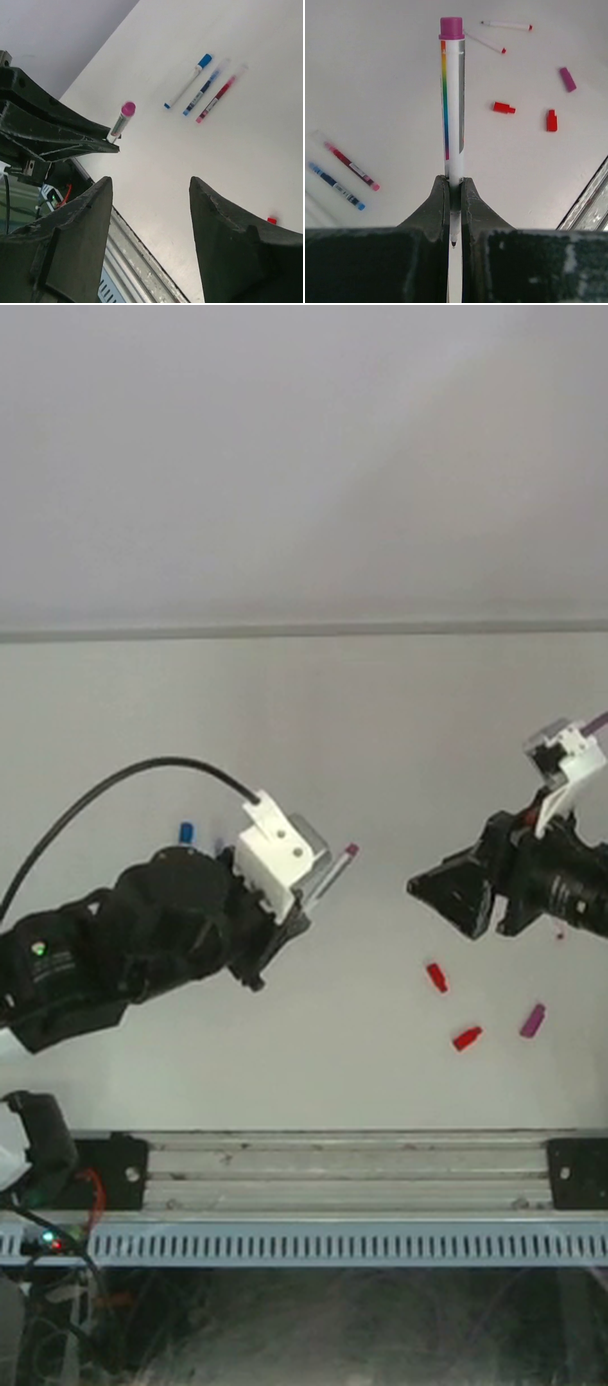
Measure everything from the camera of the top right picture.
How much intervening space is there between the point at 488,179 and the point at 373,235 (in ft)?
1.123

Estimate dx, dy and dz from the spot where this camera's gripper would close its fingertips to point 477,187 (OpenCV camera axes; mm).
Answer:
(33, 35, 220)

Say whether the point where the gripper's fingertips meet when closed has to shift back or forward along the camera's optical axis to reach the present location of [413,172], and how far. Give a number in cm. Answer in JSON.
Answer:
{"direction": "forward", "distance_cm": 23.0}

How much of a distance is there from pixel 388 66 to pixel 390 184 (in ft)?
0.656

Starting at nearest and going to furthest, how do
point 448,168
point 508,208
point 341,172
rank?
1. point 448,168
2. point 508,208
3. point 341,172

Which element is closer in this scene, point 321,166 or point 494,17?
point 321,166

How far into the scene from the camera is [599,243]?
0.109 feet

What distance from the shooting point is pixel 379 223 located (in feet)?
1.203

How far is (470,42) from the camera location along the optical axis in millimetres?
418

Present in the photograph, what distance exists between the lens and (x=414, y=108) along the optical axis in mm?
400

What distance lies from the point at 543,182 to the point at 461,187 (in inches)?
10.73

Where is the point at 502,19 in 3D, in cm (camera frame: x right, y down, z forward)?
(7.9, -22.9, 42.2)

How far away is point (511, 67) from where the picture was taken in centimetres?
40.4

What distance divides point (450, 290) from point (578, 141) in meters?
0.359

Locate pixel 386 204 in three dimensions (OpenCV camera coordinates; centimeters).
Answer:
(-10.6, 8.0, 37.2)

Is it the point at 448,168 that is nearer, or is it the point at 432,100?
the point at 448,168

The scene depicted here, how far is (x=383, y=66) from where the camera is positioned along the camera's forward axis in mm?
418

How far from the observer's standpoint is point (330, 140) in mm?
397

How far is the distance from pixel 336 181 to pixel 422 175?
134 millimetres

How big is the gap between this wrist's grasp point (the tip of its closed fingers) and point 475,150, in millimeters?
234

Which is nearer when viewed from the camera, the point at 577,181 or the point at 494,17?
the point at 577,181

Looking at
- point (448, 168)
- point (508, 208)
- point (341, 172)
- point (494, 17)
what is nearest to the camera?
point (448, 168)

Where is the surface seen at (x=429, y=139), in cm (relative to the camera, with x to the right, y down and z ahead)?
(-4.2, -1.9, 38.8)

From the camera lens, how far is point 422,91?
40.5 cm

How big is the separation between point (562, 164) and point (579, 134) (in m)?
0.056

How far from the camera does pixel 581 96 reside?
0.387 m

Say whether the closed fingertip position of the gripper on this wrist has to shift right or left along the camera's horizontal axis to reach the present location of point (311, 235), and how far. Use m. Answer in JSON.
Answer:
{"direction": "left", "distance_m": 0.019}
